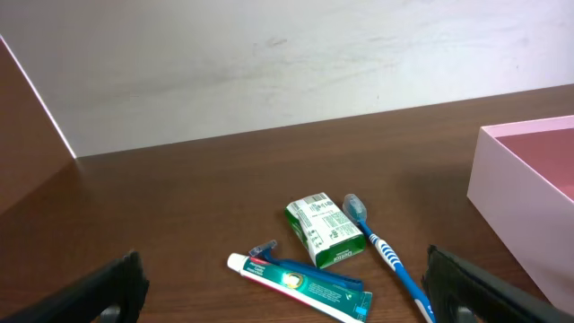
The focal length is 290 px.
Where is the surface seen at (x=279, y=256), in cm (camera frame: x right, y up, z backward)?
(-0.9, -10.4, -32.2)

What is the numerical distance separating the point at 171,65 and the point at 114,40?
4.42 inches

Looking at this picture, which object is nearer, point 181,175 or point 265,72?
point 181,175

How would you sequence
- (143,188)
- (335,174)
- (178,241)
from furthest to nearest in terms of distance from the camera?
(143,188)
(335,174)
(178,241)

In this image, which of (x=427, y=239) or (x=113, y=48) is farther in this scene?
(x=113, y=48)

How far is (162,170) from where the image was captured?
547 millimetres

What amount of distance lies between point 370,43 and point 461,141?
0.24 metres

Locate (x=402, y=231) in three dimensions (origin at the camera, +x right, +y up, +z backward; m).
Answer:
(0.127, -0.077, -0.322)

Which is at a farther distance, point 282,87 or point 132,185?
point 282,87

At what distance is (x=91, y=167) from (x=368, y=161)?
1.866 ft

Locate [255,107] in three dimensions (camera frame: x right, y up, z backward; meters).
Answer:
(-0.068, 0.115, -0.609)

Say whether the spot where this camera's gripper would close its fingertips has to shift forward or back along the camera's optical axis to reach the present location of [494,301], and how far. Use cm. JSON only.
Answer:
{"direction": "back", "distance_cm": 3.1}

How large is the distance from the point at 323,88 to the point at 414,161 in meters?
0.24

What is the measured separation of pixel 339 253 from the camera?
0.967ft

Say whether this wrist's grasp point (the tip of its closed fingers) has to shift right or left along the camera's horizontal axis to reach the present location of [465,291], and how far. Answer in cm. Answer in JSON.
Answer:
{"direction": "right", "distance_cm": 4.7}

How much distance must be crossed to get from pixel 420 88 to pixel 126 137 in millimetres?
640

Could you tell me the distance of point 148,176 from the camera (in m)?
0.54

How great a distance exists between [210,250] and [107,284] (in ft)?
0.94

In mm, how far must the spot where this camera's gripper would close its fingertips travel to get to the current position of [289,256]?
235

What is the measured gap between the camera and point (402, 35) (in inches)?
21.00

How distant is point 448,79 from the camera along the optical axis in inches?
22.51

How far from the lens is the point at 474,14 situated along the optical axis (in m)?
0.51

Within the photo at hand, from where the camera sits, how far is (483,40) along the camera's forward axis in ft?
1.75

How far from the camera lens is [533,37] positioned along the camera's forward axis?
53.0 cm

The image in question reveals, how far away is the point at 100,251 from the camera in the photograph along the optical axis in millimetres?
379

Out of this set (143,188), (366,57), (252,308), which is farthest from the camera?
(366,57)

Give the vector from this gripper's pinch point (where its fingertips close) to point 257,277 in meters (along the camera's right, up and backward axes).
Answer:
(-0.028, -0.079, -0.189)
